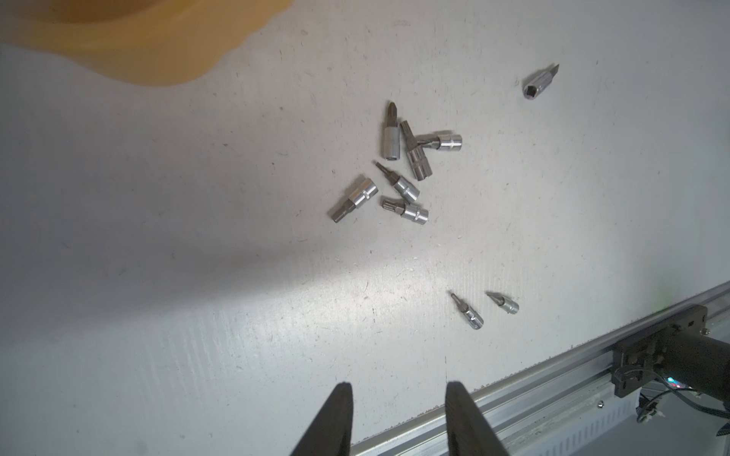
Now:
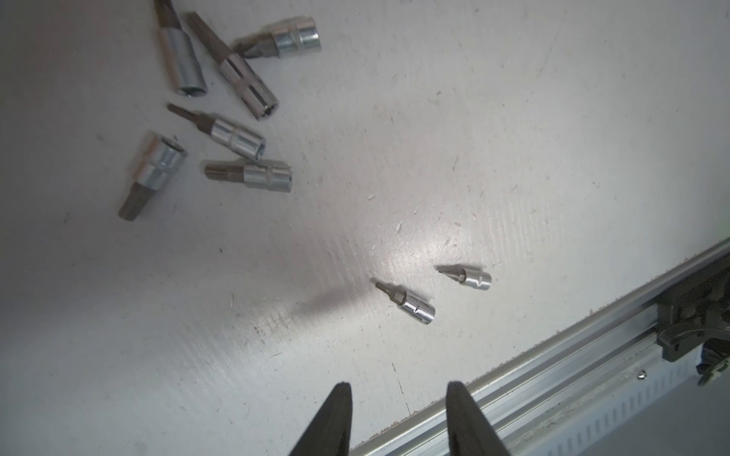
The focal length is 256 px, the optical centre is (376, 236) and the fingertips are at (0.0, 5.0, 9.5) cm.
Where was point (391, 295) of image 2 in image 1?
[459, 304]
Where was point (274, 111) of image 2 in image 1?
[426, 177]
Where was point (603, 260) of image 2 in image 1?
[582, 309]
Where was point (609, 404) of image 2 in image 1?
[579, 424]
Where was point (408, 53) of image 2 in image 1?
[496, 159]
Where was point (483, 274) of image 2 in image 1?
[514, 303]
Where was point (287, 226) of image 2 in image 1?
[411, 245]
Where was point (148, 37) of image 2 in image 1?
[376, 126]
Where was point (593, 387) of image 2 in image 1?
[568, 407]
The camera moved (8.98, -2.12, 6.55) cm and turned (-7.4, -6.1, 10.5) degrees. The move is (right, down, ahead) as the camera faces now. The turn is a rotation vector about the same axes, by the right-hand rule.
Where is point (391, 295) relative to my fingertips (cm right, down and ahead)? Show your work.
Same point in image 1: (459, 304)
Lens distortion: small
Without the rotation = (459, 304) rotated by (7.4, 6.1, -10.5) degrees = (496, 253)
Shift in x = 496 - 391 = 105 px
Pixels from centre = 496 - 376 = 120 px
Depth = (focal length × move right - pixels from centre × move ahead) / shift = (256 × 8.98 - 120 × 6.55) / 105 = (2298.88 - 786) / 105 = 1512.88 / 105 = 14.4 cm
Right of the camera ≈ 0.9 cm
Down from the camera ≈ 3.1 cm
Offset = (right, down, depth) - fingertips = (0.9, 3.1, 14.4) - (0.0, 5.0, 9.5) = (0.9, -1.9, 4.9) cm
Between the fingers? no
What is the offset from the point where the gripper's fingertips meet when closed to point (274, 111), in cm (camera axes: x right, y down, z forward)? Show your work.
Same point in image 1: (426, 177)
Lens distortion: small
Without the rotation = (426, 177) rotated by (7.4, 6.1, -10.5) degrees = (442, 128)
Shift in x = 442 - 274 = 168 px
Pixels from centre = 442 - 376 = 66 px
Depth = (focal length × move right - pixels from centre × move ahead) / shift = (256 × 8.98 - 66 × 6.55) / 168 = (2298.88 - 432.3) / 168 = 1866.58 / 168 = 11.1 cm
Right of the camera ≈ -4.4 cm
Down from the camera ≈ -5.1 cm
Offset = (right, down, depth) - fingertips = (-4.4, -5.1, 11.1) - (0.0, 5.0, 9.5) = (-4.4, -10.1, 1.6) cm
Between the fingers? no
